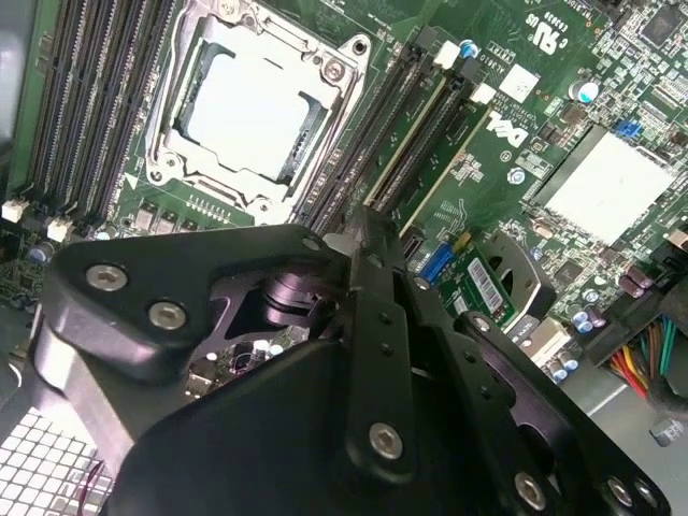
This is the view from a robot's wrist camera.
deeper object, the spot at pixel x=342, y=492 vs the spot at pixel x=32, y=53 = the spot at pixel x=32, y=53
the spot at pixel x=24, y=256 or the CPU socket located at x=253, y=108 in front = the CPU socket located at x=253, y=108
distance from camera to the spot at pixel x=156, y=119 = 186 millimeters
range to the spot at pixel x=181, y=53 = 172 millimeters
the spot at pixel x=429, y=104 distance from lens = 180 millimeters
